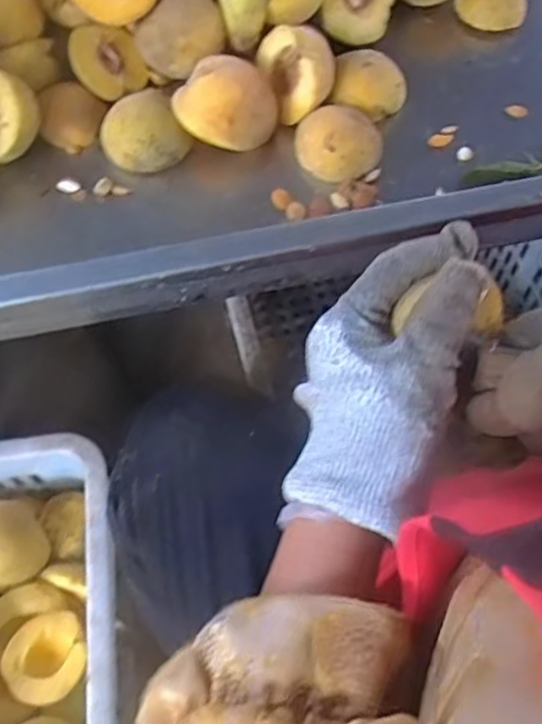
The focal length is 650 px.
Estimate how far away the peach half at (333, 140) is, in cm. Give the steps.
Endpoints: (293, 144), (383, 144)
Real size ≈ 6.7 cm
Size in pixels = 383 - 293 = 90 px
Depth = focal length · real size / size in pixels = 650 · 6.7 / 90 = 48.4 cm
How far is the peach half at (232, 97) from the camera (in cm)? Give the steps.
Endpoints: (171, 105), (279, 105)
Real size ≈ 8.0 cm
Size in pixels = 279 - 171 = 108 px
Depth = focal length · real size / size in pixels = 650 · 8.0 / 108 = 48.1 cm
